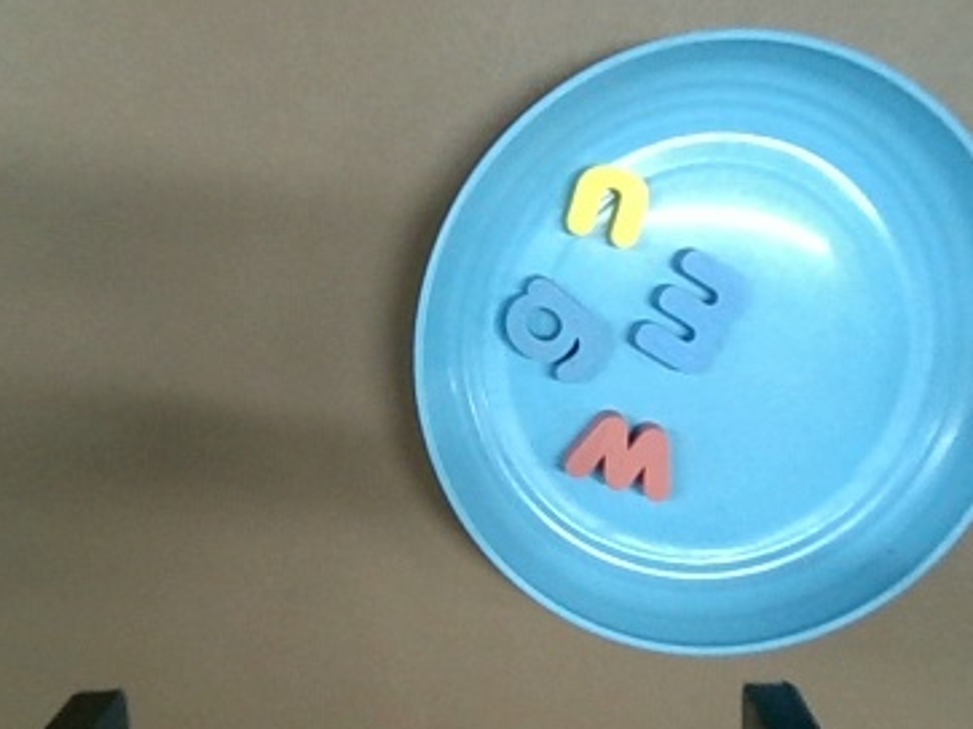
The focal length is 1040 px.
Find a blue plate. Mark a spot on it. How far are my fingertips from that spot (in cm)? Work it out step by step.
Where the fingertips would meet: at (438, 700), depth ≈ 16.4 cm
Blue plate: at (711, 427), depth ≈ 34.6 cm
Forward = object depth - fingertip depth = 34.6 - 16.4 = 18.2 cm
Right of the fingertips ≈ 7.9 cm
Down from the fingertips ≈ -2.5 cm
Straight-line distance = √(forward² + right² + down²) = √(18.2² + 7.9² + (-2.5)²) = 20.0 cm
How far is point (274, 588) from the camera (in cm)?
34.9
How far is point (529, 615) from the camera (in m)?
0.36
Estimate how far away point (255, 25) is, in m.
0.32
